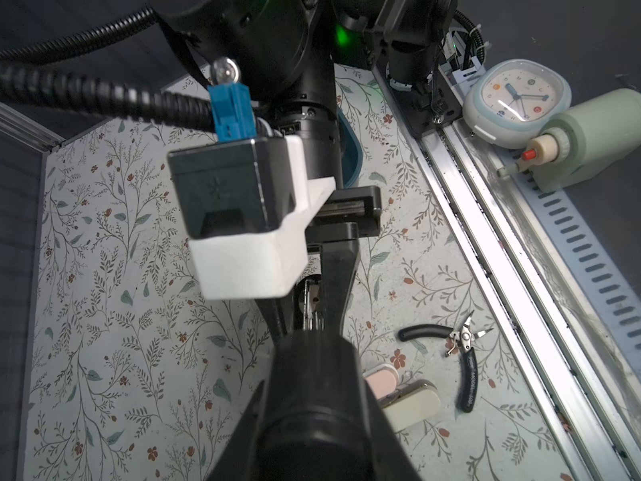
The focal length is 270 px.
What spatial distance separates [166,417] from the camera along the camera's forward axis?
1.206 feet

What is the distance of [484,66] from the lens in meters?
0.396

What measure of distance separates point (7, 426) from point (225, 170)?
2.245 ft

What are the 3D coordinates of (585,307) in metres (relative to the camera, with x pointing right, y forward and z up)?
(0.278, 0.294, -0.066)

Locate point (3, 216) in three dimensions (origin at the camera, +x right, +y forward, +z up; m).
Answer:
(-0.636, 0.516, 0.045)

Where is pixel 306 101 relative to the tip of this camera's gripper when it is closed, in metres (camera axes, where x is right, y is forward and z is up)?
(-0.005, 0.070, 0.130)

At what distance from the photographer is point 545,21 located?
0.392 meters

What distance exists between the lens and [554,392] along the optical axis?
0.283 m

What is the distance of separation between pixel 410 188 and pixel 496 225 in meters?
0.110

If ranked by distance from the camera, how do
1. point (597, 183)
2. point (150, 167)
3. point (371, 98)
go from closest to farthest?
point (597, 183) < point (371, 98) < point (150, 167)

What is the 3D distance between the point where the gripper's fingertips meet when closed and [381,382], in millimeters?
220

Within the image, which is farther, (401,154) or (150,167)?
(150,167)

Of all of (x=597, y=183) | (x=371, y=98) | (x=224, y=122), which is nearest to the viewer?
(x=224, y=122)

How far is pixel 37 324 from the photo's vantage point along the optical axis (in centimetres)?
46.8

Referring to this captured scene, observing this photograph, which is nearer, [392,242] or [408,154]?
[392,242]

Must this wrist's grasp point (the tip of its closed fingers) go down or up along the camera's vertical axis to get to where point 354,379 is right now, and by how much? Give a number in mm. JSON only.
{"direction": "up", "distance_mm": 18}

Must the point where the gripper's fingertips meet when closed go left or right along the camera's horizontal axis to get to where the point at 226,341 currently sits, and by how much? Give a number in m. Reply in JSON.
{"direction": "left", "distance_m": 0.129}

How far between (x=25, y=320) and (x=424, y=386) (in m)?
0.708

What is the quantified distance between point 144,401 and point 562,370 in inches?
20.55

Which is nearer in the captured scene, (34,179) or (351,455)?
(351,455)

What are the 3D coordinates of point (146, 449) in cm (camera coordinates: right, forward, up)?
(-24.0, 36.2, -26.9)

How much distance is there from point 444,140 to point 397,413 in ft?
1.081

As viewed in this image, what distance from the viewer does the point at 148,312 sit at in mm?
420

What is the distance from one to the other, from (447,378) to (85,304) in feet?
1.876

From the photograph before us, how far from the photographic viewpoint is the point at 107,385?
402mm

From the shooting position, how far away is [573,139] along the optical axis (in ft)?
0.859

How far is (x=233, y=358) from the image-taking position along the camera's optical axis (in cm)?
36.8
